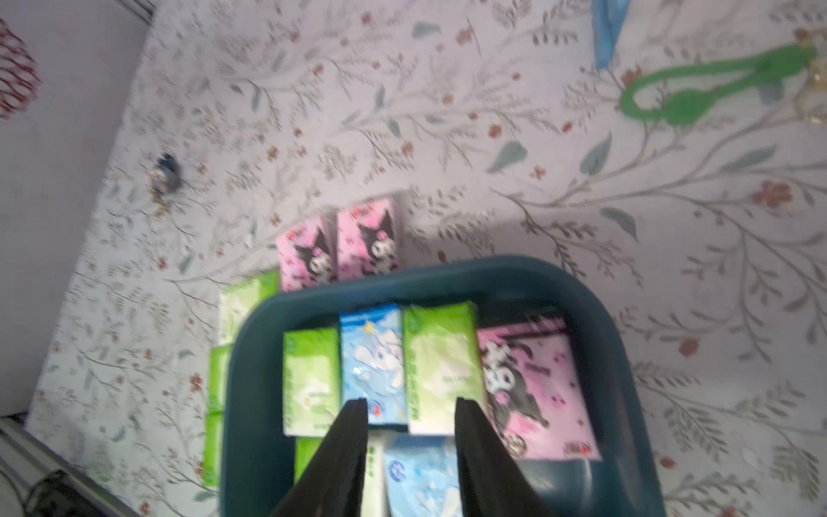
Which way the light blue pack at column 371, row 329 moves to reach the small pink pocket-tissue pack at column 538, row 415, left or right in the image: right.
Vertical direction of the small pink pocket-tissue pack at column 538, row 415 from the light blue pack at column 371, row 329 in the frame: down
